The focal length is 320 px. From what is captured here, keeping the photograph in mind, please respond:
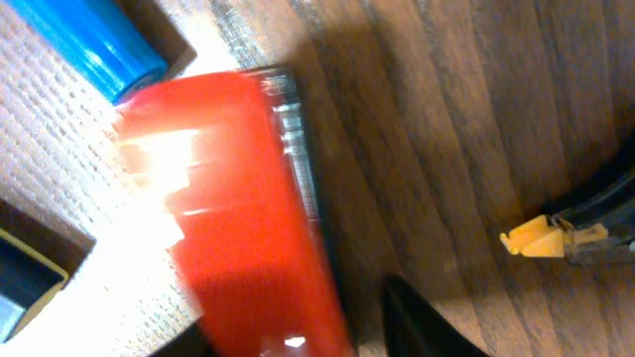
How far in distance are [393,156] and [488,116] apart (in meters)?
0.02

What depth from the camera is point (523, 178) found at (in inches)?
3.09

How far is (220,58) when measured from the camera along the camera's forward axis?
0.232ft

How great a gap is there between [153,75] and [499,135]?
0.255 feet

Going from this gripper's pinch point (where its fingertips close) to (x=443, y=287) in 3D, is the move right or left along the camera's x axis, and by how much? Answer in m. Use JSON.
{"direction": "right", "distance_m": 0.037}

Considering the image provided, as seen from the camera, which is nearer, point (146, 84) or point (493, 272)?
point (146, 84)

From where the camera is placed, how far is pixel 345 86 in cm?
7.2

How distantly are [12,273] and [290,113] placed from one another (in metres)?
0.09

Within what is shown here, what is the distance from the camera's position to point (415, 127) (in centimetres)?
7.5

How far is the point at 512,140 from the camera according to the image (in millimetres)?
75

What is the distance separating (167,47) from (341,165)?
1.88 inches

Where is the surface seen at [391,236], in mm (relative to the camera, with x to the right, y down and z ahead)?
(19, 16, 87)

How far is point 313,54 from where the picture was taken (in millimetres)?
70

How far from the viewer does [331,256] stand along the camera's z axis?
0.298 feet

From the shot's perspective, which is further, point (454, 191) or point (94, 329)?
point (94, 329)

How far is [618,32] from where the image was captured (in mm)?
65

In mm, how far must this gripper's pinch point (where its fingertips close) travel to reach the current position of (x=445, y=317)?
41

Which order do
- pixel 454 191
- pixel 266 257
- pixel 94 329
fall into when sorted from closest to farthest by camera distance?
pixel 266 257 → pixel 454 191 → pixel 94 329

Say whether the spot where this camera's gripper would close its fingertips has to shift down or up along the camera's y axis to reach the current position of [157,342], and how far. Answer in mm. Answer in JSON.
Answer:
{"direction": "down", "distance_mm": 23}

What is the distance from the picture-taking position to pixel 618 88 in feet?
0.23

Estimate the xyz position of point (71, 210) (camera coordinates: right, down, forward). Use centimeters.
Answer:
(-7.0, 0.9, 9.0)

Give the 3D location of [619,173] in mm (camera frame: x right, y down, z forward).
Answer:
(70, -1, 74)

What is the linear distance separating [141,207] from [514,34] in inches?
3.92

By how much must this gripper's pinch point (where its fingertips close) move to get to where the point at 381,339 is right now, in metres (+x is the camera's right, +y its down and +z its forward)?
(0.021, 0.018, 0.009)

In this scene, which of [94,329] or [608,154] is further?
[94,329]

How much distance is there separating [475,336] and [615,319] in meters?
0.04

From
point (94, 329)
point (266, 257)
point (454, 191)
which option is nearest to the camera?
point (266, 257)
